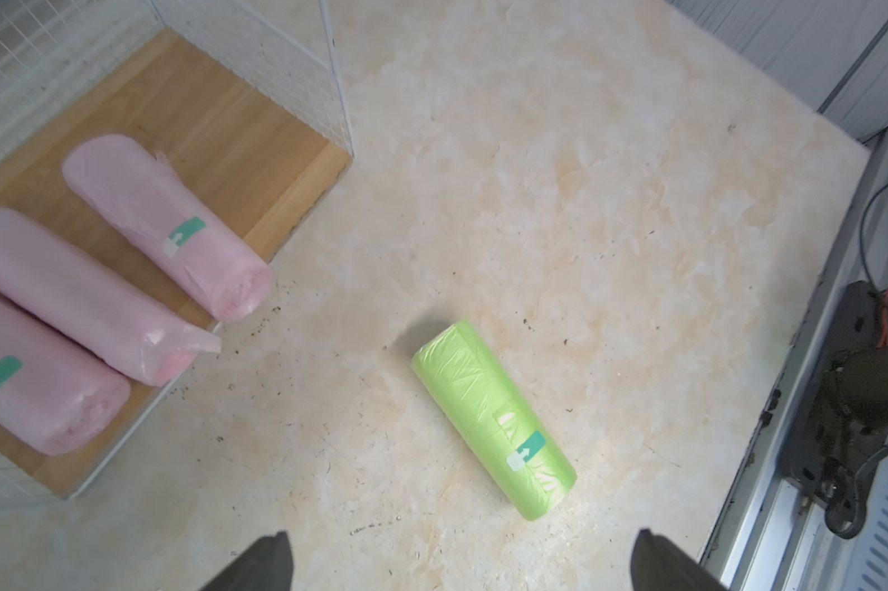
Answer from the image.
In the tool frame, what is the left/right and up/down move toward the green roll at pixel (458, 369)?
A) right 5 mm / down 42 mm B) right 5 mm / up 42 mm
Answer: A
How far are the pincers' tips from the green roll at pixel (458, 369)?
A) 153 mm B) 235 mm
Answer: A
